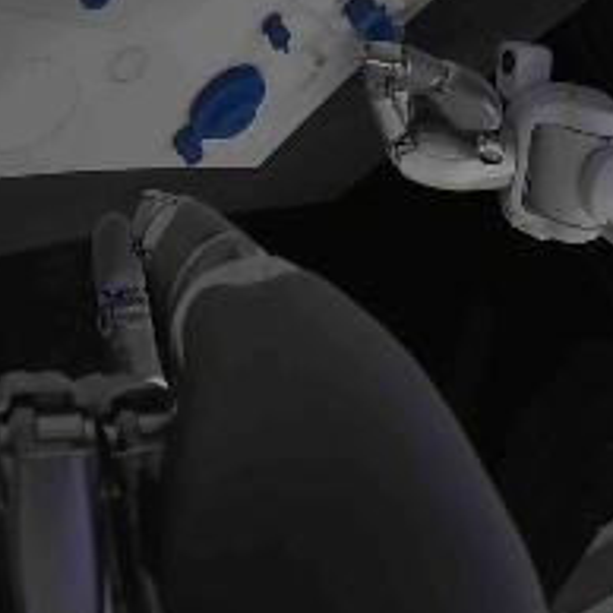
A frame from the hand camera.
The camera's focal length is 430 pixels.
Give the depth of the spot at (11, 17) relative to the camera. 0.136 m
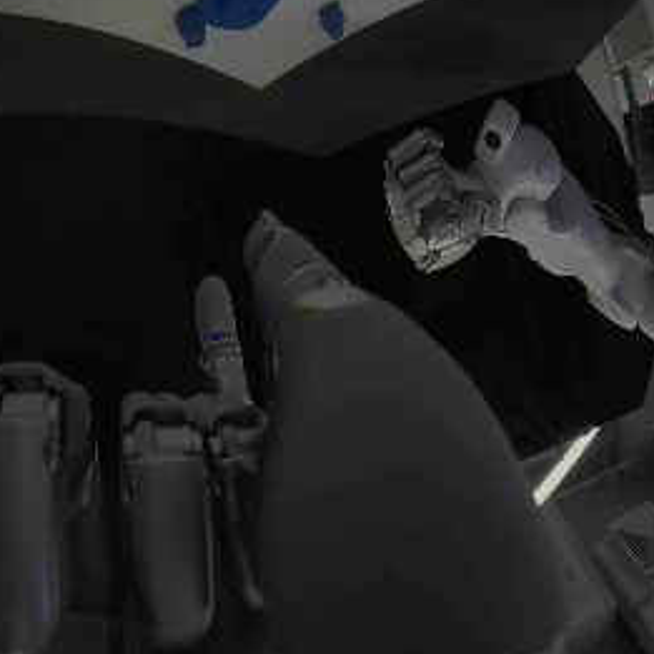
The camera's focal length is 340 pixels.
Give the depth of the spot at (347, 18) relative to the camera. 0.279 m
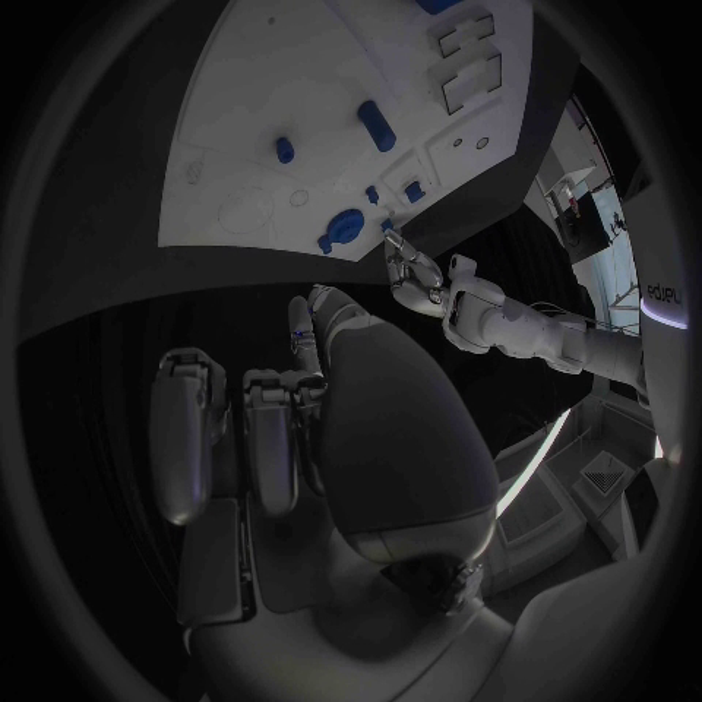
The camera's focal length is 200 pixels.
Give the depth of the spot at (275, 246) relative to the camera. 0.267 m
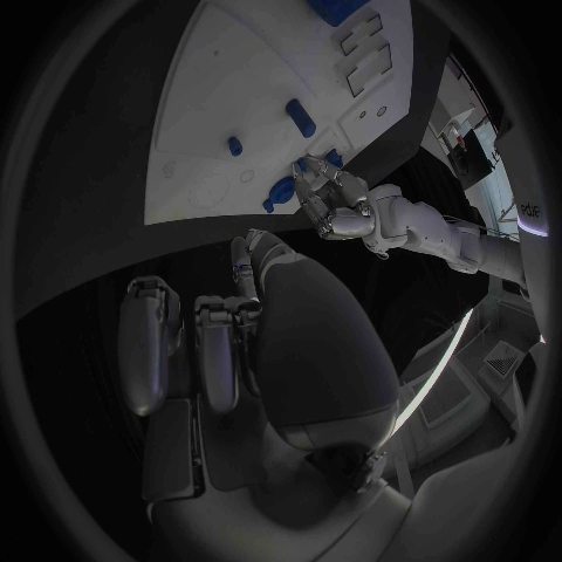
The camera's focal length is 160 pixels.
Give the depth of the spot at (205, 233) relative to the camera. 0.306 m
